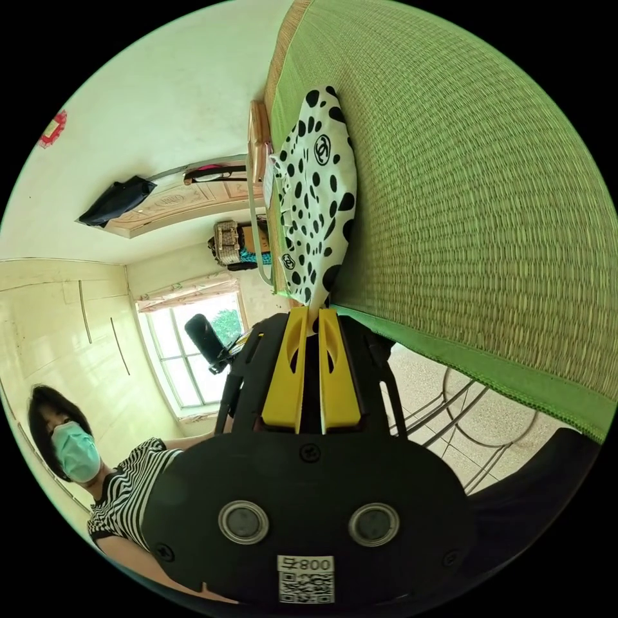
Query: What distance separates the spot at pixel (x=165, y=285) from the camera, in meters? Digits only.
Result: 2.774
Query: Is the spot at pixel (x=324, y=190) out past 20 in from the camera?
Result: no
